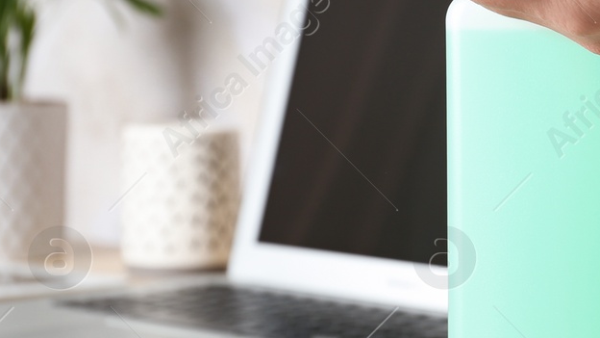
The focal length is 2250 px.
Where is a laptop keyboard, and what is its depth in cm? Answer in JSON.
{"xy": [275, 317], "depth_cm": 112.7}
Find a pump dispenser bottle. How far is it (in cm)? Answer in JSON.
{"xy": [593, 258], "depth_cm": 76.2}
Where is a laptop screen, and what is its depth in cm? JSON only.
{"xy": [364, 117], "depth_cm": 122.6}
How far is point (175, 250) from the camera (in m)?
1.346
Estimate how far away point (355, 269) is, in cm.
119.8
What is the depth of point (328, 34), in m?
1.278
